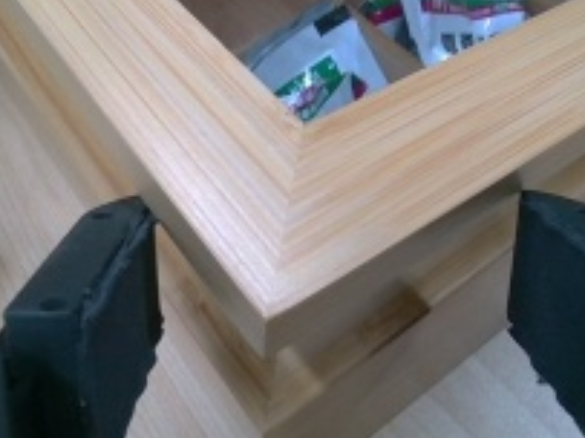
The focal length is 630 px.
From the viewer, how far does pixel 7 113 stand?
0.824ft

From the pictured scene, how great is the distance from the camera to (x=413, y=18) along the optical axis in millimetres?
165

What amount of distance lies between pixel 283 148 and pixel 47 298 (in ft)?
0.124

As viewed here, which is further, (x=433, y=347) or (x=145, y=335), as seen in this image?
(x=433, y=347)

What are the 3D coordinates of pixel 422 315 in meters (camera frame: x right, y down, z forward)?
(0.022, 0.016, 0.109)

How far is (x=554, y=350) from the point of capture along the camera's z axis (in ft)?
0.283

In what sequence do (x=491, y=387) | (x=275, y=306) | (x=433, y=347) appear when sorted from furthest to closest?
(x=491, y=387), (x=433, y=347), (x=275, y=306)

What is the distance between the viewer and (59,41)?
0.100 meters

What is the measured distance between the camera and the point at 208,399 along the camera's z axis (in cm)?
18.6

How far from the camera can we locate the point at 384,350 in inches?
4.16

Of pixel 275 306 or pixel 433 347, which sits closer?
pixel 275 306

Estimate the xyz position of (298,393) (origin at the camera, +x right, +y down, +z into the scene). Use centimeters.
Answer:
(0.1, 2.7, 9.7)

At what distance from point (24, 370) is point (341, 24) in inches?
4.85

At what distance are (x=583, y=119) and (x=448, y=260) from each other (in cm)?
3.4

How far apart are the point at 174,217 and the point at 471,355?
0.435ft

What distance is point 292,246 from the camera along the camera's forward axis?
8.0cm

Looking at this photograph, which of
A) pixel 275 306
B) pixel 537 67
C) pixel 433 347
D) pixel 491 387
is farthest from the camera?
pixel 491 387

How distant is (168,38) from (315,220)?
0.043 meters

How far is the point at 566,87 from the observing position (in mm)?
98

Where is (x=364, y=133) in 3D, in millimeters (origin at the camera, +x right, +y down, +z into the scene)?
(10, -12, 91)

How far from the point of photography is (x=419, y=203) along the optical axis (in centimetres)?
8.5

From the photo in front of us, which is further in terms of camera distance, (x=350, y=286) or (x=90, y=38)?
(x=90, y=38)

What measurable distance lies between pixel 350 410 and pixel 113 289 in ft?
0.232
